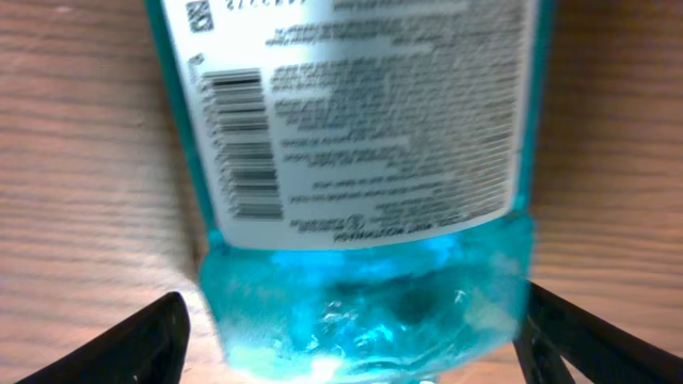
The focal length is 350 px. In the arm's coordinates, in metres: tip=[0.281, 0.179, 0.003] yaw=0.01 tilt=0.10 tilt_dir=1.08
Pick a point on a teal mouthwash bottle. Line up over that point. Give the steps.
Teal mouthwash bottle: pixel (356, 102)
Spot straight below the gripper: (337, 317)
Gap right in the image: about 0.003 m
Gap up in the image: about 0.059 m
Image right, in the arm's axes = (cos(yaw), sin(yaw)) = (cos(0.01), sin(0.01)) = (1.000, 0.010)
Image up, in the arm's axes = (-sin(yaw), cos(yaw)) = (-0.010, 1.000)
Move = gap right * image right + gap up * image up = 0.003 * (1.000, 0.010) + 0.059 * (-0.010, 1.000) = (0.002, 0.059) m
New position = tip + move = (0.281, 0.179) + (0.002, 0.059) = (0.283, 0.238) m
Distance to move = sqrt(0.002^2 + 0.059^2) = 0.059 m
Lined up before moving (within 0.02 m)? 0.059 >= 0.02, so no
